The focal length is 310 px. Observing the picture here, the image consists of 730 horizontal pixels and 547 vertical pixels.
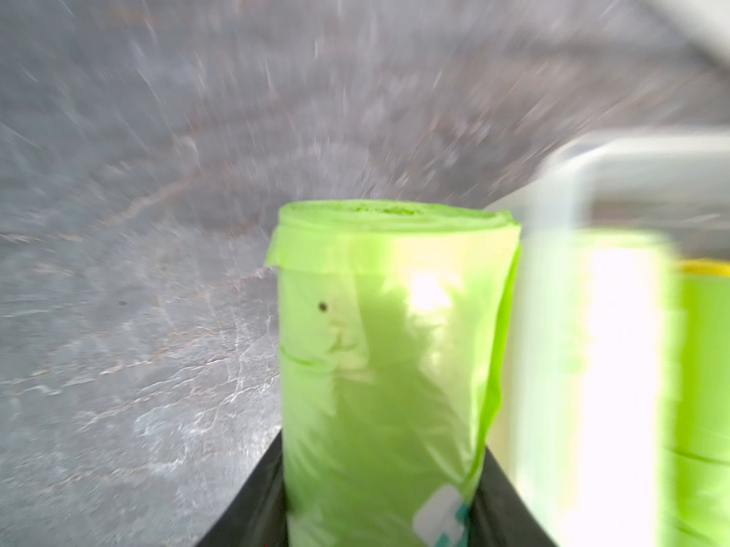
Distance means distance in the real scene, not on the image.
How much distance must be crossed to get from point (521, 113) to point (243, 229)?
18.5cm

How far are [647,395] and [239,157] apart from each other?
0.21m

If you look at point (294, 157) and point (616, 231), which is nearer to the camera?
point (616, 231)

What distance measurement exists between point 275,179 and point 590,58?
0.696ft

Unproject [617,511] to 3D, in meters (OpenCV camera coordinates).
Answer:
(0.089, 0.079, 0.107)

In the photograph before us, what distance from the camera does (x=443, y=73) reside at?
0.605 feet

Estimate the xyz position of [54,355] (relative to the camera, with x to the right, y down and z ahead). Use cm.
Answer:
(-17.9, 4.4, 18.2)

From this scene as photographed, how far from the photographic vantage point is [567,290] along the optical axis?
0.10m

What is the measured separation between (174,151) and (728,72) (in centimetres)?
36.0

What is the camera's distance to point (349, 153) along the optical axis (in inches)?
7.26

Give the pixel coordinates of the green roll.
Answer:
(386, 355)

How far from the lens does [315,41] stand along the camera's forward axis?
17.8 cm

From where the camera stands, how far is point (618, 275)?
0.10 metres

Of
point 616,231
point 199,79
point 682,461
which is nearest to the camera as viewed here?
point 616,231

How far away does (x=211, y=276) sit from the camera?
0.606ft

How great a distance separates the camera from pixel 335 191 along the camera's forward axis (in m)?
0.19

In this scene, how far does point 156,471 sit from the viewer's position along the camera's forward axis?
0.19 metres

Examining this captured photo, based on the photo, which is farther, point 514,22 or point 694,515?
point 514,22
